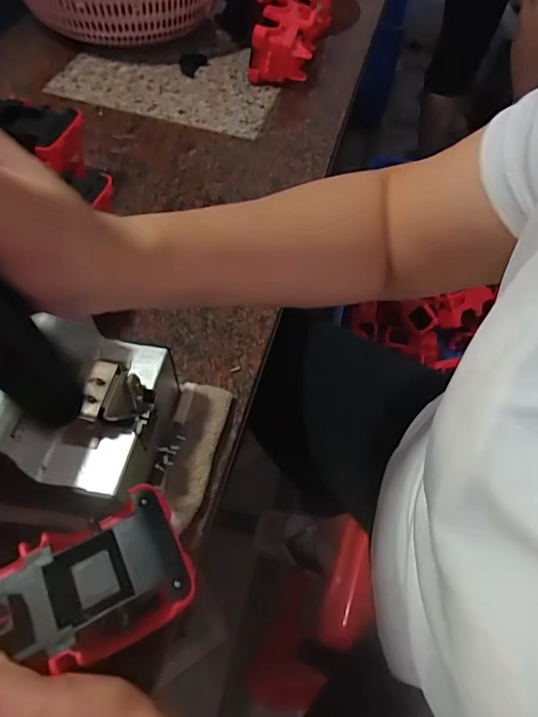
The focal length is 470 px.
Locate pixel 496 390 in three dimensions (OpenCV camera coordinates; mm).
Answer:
(99, 14, 198)

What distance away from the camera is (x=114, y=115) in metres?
0.69

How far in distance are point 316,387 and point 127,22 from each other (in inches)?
25.85

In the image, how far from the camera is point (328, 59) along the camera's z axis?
0.80 metres

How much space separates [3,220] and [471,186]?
22.3 cm

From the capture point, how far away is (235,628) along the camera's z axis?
3.105 ft

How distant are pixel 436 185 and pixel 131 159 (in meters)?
0.51

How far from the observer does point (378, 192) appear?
0.31m

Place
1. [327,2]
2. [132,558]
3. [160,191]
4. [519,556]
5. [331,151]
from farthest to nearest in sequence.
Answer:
[327,2]
[331,151]
[160,191]
[132,558]
[519,556]

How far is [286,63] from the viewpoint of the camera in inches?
28.92

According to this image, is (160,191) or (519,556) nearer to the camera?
(519,556)

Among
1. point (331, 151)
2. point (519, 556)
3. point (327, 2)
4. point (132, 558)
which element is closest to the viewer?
point (519, 556)

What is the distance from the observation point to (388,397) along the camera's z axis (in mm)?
861

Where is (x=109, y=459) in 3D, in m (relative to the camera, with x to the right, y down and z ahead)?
(-0.109, 0.070, 0.335)

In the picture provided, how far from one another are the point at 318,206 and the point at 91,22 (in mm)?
660

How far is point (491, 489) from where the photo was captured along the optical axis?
19.3 centimetres

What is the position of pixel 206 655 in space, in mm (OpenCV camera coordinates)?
(-115, 569, 914)

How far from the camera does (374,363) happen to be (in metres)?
0.85

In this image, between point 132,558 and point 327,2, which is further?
point 327,2

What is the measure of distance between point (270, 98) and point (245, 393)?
20.64 inches

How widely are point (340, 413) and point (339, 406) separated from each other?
15mm

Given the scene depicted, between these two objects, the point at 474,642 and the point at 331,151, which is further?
the point at 331,151

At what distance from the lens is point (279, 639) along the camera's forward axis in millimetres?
764
